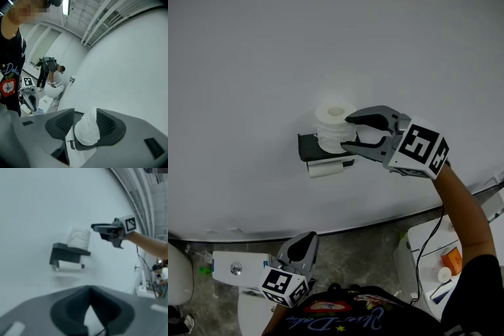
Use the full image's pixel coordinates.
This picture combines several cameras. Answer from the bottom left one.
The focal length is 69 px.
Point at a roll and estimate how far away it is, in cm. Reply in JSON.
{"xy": [79, 239], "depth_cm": 29.9}
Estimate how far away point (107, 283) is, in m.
0.630
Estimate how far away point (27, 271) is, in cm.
22.7
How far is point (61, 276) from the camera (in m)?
0.334
